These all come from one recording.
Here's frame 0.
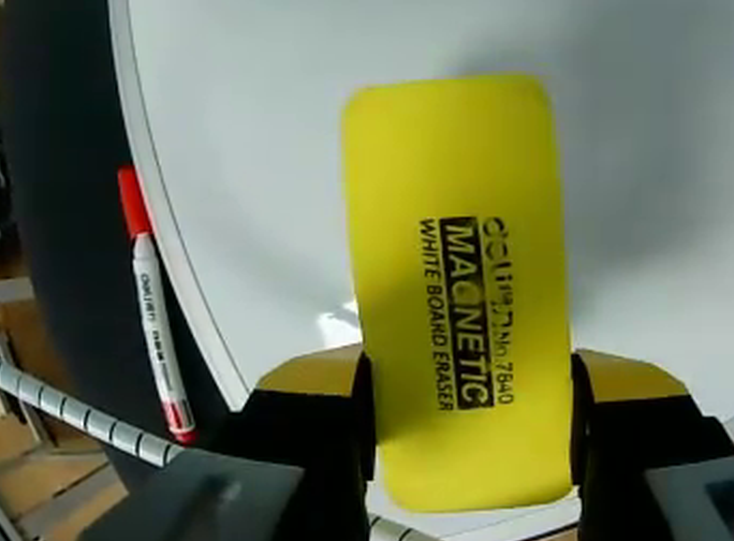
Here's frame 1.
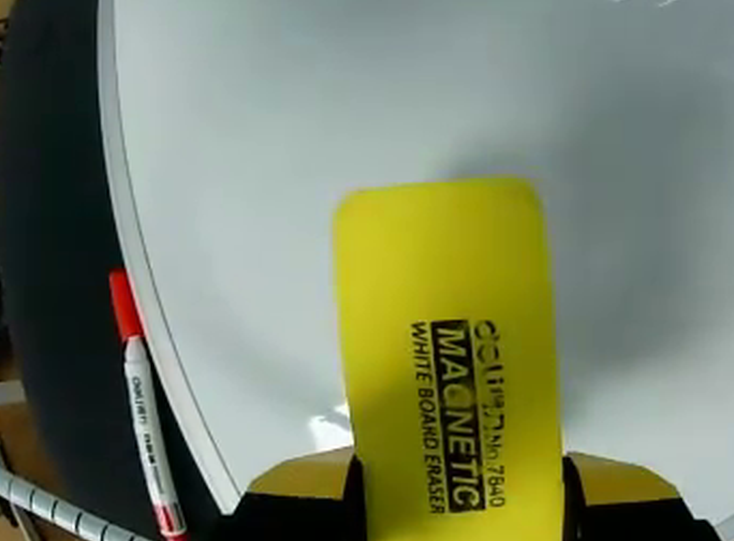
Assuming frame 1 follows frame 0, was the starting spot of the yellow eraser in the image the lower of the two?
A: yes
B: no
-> B
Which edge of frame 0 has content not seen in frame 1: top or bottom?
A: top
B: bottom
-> B
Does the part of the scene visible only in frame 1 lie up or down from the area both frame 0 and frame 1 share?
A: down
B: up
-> B
